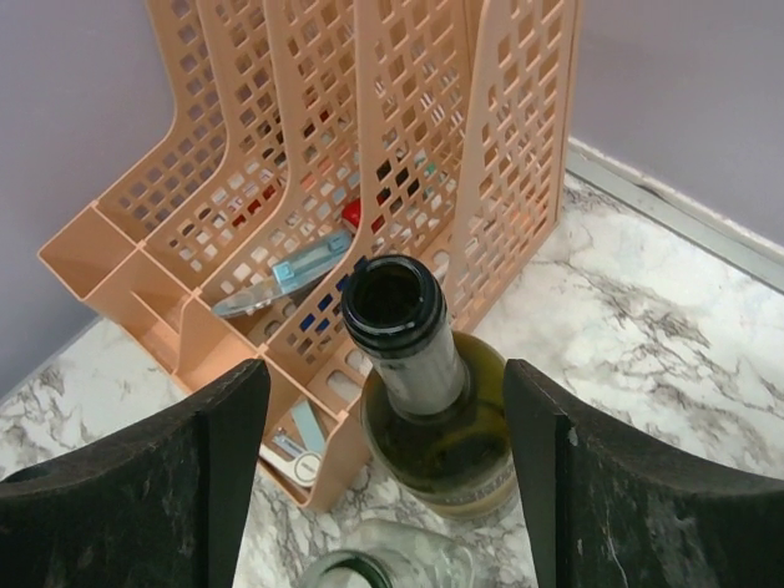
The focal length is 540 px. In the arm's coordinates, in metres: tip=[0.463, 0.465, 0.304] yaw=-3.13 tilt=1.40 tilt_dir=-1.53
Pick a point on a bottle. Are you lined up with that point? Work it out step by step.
Bottle: pixel (431, 410)
Spot straight below the gripper: (388, 372)
Gap right in the picture ~ 0.005 m
Gap up in the picture ~ 0.007 m, after correcting for the viewing angle (in raw pixels, the point is below the landing spot)
Picture right, in the arm's axes = (cos(yaw), sin(yaw)) = (cos(-3.13), sin(-3.13)) = (-1.000, -0.012)
Picture up, in the arm's axes = (-sin(yaw), cos(yaw)) = (0.012, -1.000)
Move = gap right * picture right + gap up * picture up = 0.005 * (-1.000, -0.012) + 0.007 * (0.012, -1.000) = (-0.005, -0.007) m
Target = tip + move = (0.463, 0.465) + (-0.005, -0.007) = (0.458, 0.458) m
Distance to move = sqrt((-0.005)**2 + (-0.007)**2) = 0.009 m
Lined up (within 0.02 m)? 0.009 < 0.02, so yes
